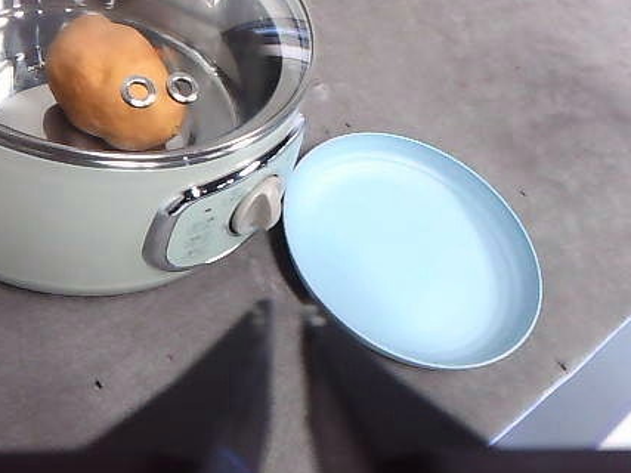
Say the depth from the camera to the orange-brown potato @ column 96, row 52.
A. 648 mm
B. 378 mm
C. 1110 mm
B. 378 mm
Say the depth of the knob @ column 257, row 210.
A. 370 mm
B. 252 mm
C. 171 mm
A. 370 mm
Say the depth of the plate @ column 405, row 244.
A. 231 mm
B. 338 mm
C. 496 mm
C. 496 mm
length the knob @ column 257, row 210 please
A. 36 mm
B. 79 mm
A. 36 mm
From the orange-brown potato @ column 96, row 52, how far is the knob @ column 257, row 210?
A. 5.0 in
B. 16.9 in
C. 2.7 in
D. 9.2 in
A. 5.0 in
